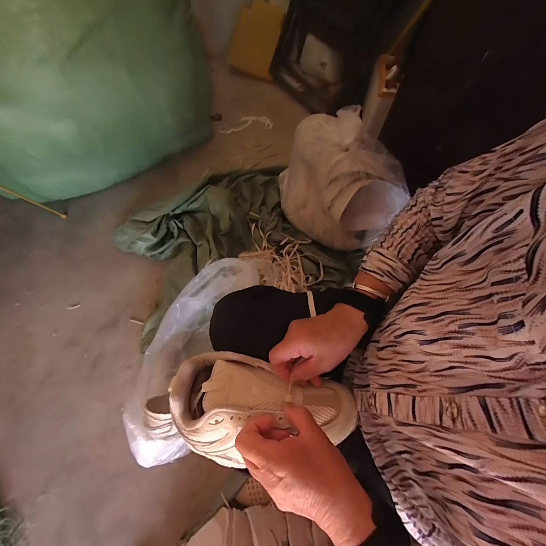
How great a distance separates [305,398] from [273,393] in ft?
0.14

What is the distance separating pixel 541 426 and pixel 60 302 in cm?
111.8

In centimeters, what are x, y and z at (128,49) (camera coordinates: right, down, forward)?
(-45.3, -70.3, 75.2)

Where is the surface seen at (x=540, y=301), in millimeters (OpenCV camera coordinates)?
(163, 17, 145)

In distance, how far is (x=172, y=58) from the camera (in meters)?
0.84

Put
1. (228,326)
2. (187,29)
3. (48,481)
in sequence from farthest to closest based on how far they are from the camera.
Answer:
1. (187,29)
2. (48,481)
3. (228,326)

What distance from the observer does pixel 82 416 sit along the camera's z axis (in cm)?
67.3

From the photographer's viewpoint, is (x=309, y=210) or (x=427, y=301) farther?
(x=309, y=210)

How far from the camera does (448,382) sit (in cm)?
21.1

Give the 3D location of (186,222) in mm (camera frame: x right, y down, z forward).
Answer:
(-327, -192, 907)

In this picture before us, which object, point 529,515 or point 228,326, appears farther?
point 228,326

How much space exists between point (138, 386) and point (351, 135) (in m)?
0.88

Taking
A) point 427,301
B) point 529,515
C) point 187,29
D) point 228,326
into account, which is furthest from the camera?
point 187,29

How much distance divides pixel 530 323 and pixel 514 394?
0.186 feet

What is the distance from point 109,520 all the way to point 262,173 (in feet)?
4.07

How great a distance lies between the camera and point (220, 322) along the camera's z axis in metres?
0.40

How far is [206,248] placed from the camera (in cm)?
83.2

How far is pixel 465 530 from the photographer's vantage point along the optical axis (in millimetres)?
181

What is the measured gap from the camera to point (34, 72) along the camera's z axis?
67.6cm

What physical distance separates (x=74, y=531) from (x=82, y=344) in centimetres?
45.1

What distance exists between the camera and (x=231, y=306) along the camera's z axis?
40.8 centimetres

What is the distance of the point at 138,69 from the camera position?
31.46 inches

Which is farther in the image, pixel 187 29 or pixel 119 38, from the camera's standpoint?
pixel 187 29
